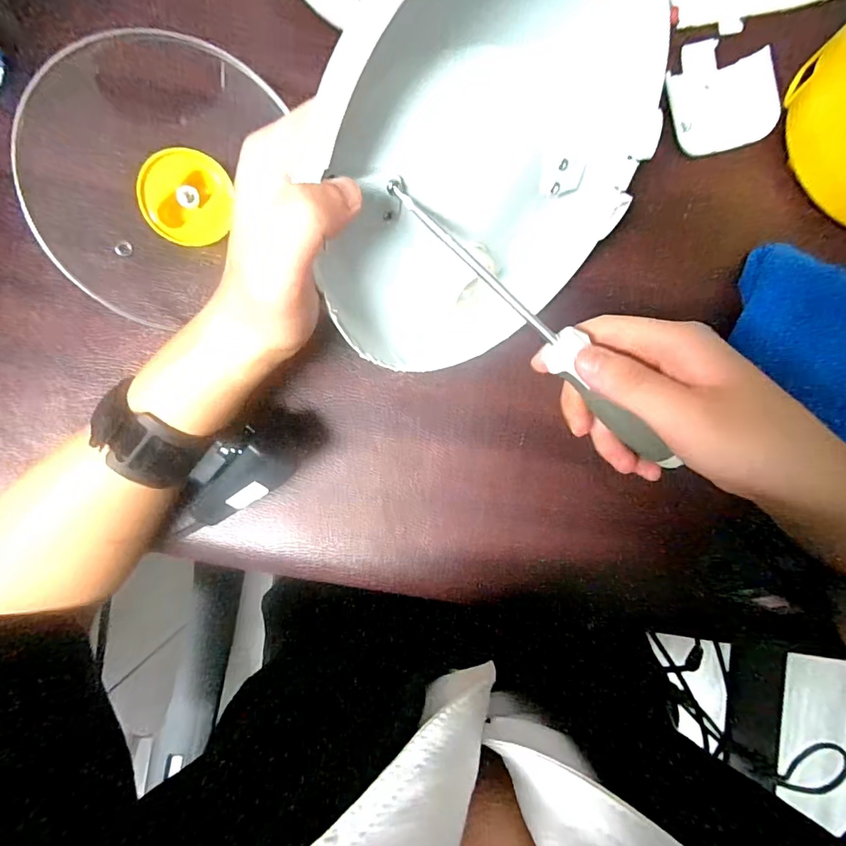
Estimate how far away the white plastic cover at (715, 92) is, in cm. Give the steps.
Opposite edges: (714, 38), (714, 154)
Real size ~ 8.6 cm
Size in the image = 154 - 38 = 116 px
Focal length ~ 480 px
Distance from the camera = focal length * real size / size in the image = 480 * 8.6 / 116 = 35.6 cm
